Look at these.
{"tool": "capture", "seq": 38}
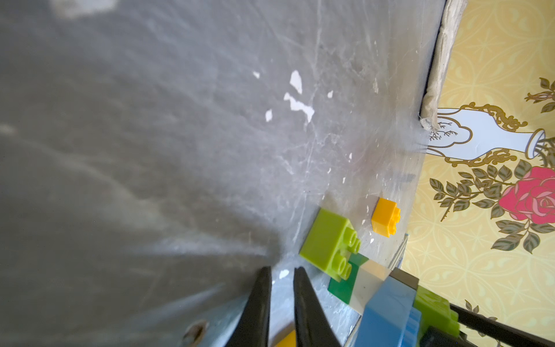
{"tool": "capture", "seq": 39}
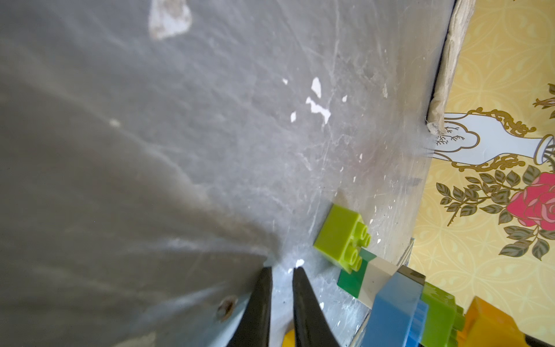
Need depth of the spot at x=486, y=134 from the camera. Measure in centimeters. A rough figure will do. 51
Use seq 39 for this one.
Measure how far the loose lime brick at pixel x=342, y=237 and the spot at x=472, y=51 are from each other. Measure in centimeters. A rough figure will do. 72
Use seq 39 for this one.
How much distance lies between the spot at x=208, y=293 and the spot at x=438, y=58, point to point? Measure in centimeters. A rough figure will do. 42
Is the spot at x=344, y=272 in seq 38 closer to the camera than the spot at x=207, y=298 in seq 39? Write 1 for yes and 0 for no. 0
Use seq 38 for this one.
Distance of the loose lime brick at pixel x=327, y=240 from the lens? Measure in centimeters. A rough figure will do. 11
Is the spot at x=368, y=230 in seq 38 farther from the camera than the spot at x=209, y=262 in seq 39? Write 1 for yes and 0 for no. 1
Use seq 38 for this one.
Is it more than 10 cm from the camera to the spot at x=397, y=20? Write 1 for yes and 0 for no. 1
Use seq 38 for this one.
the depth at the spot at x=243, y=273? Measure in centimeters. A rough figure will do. 8
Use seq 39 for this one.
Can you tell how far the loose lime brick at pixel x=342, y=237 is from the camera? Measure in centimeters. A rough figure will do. 12
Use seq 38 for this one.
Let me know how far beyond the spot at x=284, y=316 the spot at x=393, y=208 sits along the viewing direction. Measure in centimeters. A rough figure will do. 11
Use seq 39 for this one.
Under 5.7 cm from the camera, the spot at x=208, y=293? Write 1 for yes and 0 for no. 0
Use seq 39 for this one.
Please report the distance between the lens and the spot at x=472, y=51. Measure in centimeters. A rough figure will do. 52
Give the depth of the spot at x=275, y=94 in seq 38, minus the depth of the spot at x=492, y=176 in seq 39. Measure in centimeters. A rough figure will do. -43
